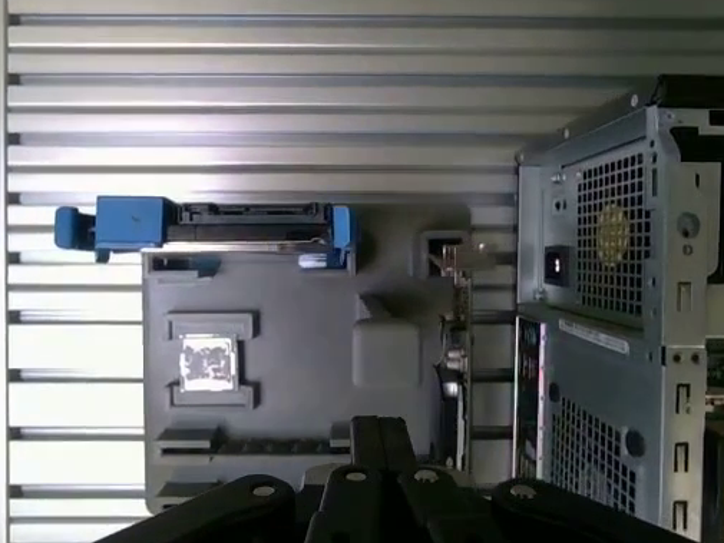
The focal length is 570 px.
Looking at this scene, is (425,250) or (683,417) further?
(425,250)

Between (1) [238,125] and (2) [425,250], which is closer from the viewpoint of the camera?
(2) [425,250]

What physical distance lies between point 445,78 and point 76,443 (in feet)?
1.145

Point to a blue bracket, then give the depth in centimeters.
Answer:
(132, 222), 21.5 centimeters

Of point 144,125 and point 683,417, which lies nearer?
point 683,417

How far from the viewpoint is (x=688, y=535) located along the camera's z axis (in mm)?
217

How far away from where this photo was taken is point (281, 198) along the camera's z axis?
37.5 centimetres

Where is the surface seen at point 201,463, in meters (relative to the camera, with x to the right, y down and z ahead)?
(-0.100, 0.120, 0.351)

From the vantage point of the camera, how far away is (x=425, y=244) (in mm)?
338

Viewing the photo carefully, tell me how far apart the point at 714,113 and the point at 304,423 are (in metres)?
0.281

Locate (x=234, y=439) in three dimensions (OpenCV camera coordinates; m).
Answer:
(-0.084, 0.110, 0.371)

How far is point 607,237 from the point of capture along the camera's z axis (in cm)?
28.7

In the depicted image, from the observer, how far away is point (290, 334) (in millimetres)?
370

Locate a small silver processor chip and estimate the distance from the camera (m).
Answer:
(207, 363), 0.357 m

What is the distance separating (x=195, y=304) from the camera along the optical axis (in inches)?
14.38

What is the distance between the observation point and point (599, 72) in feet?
1.256

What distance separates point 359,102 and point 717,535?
0.981ft

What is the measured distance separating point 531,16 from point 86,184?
0.319 metres

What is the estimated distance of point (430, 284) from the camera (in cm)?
37.6
